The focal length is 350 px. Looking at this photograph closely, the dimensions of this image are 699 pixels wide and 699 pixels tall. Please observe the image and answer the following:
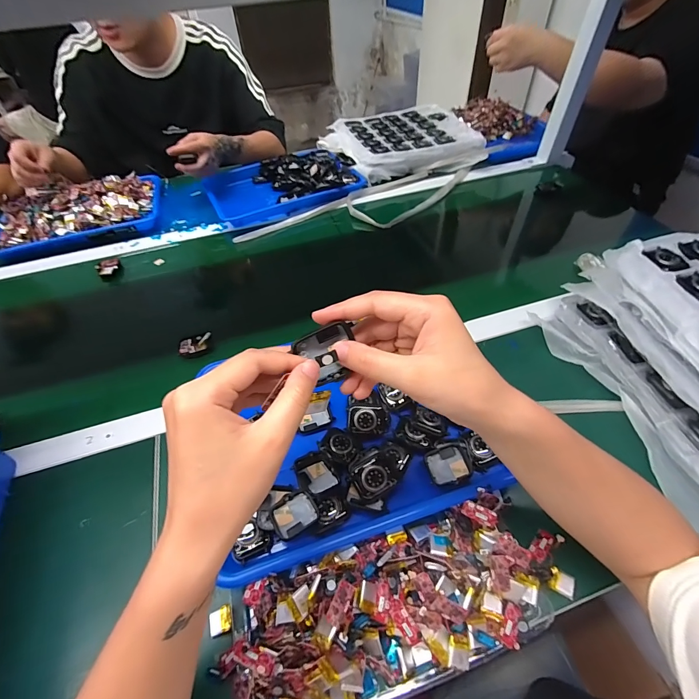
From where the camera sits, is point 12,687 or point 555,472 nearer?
point 555,472

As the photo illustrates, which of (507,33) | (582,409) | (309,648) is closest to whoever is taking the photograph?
(309,648)

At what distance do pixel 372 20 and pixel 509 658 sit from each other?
2.992 m

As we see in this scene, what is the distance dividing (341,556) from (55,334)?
1534mm

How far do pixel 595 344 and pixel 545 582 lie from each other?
0.946ft

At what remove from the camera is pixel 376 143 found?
80.3 centimetres

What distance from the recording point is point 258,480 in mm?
185

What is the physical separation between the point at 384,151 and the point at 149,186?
0.553 meters

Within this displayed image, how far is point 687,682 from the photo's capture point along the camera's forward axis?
0.714 ft

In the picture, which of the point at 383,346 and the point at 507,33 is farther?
the point at 507,33

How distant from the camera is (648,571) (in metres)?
0.260

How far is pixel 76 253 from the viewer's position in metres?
0.747

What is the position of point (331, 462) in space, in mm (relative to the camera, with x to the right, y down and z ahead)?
(-19, 117, 363)

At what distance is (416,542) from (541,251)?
1.246 meters

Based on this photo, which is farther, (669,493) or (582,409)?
(582,409)

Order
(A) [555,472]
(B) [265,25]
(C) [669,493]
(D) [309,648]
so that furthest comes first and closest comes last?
(B) [265,25] > (C) [669,493] > (D) [309,648] > (A) [555,472]

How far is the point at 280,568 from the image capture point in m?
0.314

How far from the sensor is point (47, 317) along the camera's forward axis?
120.1 centimetres

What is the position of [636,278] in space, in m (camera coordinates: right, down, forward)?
(0.334, -0.082, 0.408)

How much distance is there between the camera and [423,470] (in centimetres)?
36.1

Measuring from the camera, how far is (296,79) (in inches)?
92.64

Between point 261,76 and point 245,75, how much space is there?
180.6 centimetres

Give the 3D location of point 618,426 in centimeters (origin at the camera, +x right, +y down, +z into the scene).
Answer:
(29.8, 8.5, 38.9)
